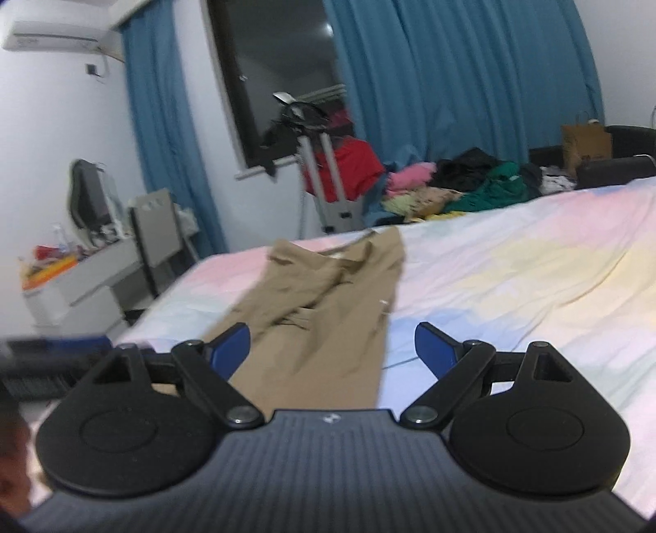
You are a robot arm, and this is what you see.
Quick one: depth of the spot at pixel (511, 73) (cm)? 123.1 cm
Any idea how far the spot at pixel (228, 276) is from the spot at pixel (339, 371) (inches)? 17.4 in
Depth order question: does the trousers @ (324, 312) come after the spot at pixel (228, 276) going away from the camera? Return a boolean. False
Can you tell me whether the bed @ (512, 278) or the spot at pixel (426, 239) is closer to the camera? The bed @ (512, 278)
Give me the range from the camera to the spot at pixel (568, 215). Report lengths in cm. 47.9 cm
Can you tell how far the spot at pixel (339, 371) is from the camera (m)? 0.294 m
